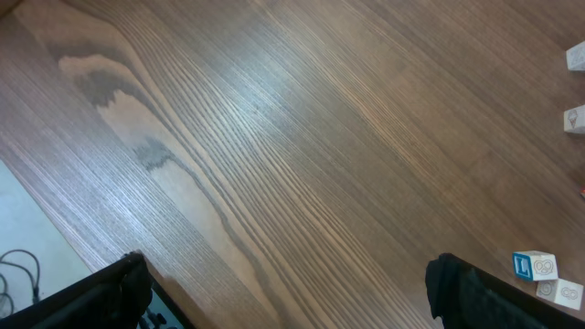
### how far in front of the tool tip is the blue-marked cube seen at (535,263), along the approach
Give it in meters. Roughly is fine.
0.20 m

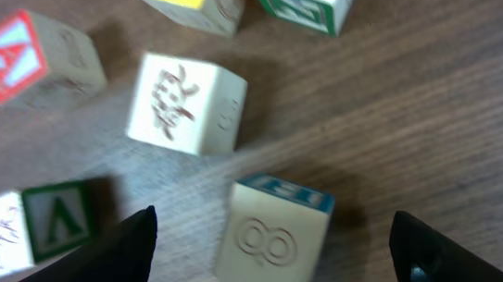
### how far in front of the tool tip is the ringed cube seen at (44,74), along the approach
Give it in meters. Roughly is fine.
0.04 m

